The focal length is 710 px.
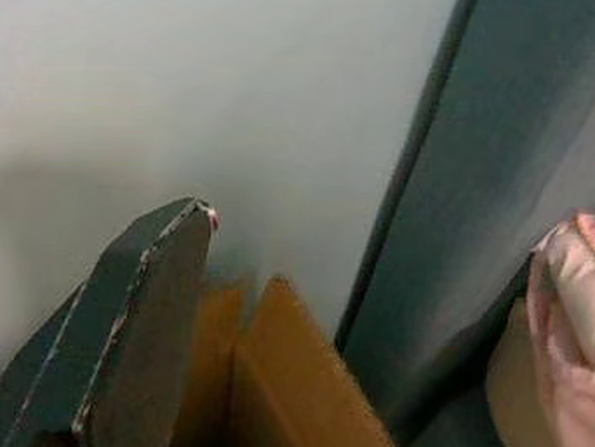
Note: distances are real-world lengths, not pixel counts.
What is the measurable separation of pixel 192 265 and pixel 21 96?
7.82 inches

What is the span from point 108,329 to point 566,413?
0.409 m

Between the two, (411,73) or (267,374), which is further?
(267,374)

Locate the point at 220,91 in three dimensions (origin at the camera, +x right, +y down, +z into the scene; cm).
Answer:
(-3.5, -6.1, 32.8)

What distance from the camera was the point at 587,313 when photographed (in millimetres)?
440

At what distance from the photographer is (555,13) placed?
1.087 feet

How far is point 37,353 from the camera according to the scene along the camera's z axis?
3.07 inches

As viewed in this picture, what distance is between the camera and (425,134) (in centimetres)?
45.6

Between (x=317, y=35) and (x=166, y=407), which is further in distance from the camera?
(x=317, y=35)

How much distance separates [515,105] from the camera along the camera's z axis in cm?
37.9

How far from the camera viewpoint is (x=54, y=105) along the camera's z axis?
285 millimetres

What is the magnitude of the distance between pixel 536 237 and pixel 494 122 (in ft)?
0.295

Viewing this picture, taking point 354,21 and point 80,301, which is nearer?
point 80,301

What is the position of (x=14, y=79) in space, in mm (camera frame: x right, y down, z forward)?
(-102, -53, 267)

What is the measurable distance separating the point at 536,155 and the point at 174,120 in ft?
0.640

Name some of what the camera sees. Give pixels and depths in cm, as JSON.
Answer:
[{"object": "cardboard box", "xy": [315, 430], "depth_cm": 48.1}]

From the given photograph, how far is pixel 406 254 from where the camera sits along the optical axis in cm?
53.6

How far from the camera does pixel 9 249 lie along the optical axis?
33.7 cm
